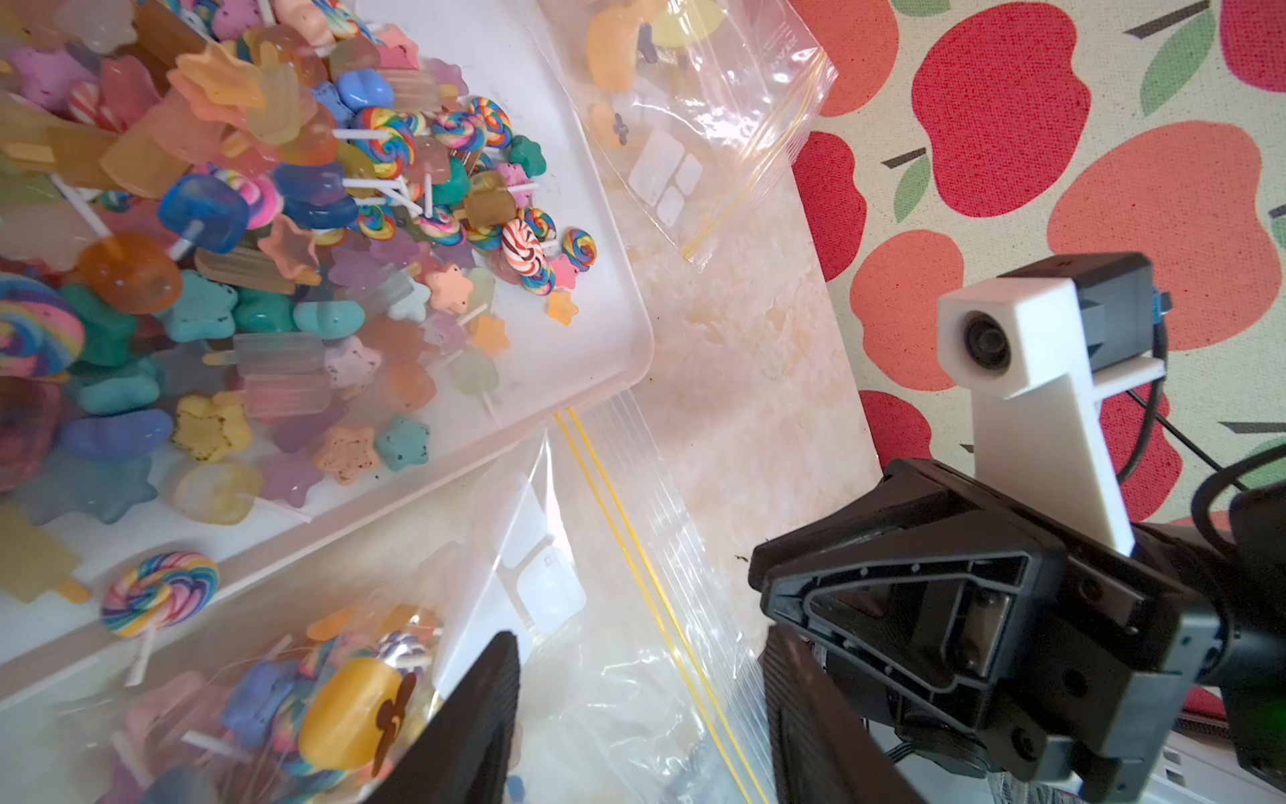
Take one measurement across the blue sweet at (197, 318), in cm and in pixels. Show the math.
True span: about 2.1 cm
Edges: (187, 341), (214, 282)
Span in pixels = sqrt((214 - 187)^2 + (341 - 282)^2) = 65 px
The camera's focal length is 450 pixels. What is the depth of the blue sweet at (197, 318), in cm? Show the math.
Depth = focal length * true span / span in pixels = 450 * 2.1 / 65 = 14.5 cm
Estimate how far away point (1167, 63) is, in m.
0.381
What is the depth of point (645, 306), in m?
0.336
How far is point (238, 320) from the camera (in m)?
0.161
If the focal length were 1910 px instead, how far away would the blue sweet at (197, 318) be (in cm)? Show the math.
Depth = focal length * true span / span in pixels = 1910 * 2.1 / 65 = 61.7 cm
